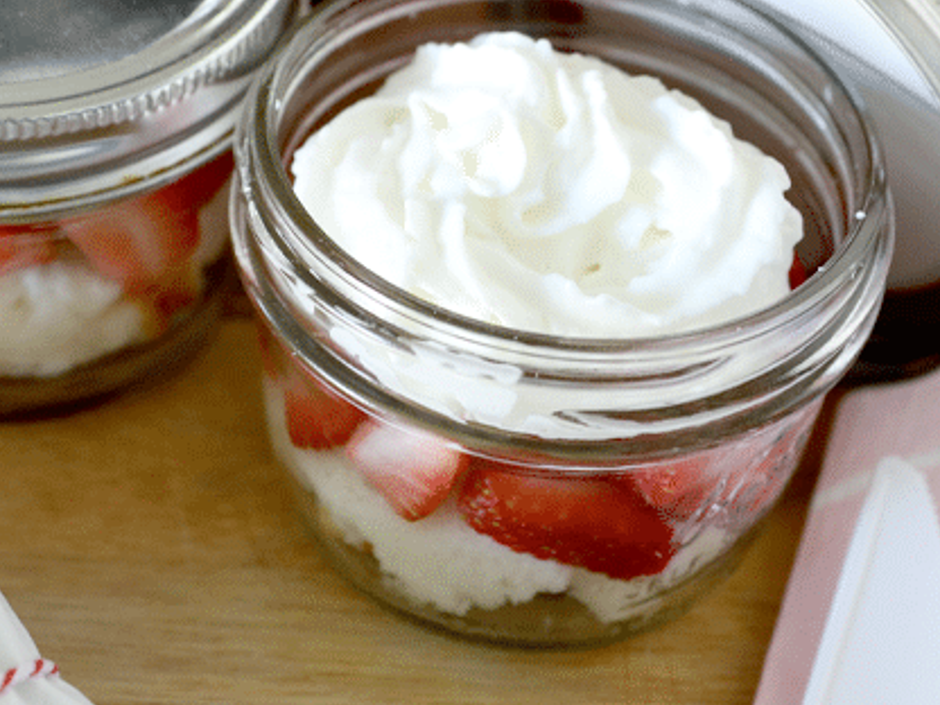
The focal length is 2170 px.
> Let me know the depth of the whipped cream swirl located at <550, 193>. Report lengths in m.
0.301
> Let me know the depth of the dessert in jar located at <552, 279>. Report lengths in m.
0.289
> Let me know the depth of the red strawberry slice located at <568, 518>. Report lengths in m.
0.287
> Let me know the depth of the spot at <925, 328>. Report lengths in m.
0.336
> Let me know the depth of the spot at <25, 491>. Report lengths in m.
0.329
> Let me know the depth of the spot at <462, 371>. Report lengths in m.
0.278
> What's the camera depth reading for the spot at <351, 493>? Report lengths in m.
0.302
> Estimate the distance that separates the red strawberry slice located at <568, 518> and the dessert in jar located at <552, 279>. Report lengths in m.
0.032
